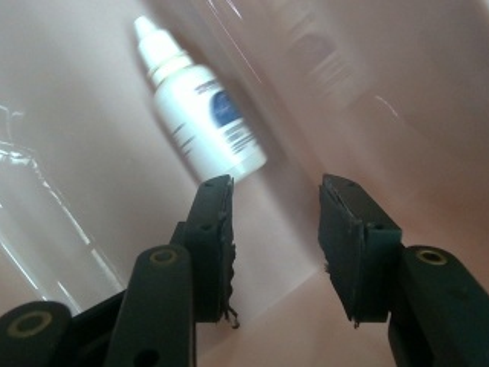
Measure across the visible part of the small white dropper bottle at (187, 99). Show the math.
True span: about 3.3 cm
Opposite edges: (159, 116), (219, 81)
Span in pixels = sqrt((219 - 159)^2 + (116 - 81)^2) = 69 px
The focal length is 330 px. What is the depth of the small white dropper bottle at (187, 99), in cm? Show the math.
Depth = focal length * true span / span in pixels = 330 * 3.3 / 69 = 15.8 cm
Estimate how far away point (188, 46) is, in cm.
16.5
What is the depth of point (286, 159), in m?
0.17
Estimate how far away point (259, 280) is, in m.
0.17
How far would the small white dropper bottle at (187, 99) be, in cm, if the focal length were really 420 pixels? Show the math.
Depth = focal length * true span / span in pixels = 420 * 3.3 / 69 = 20.1 cm
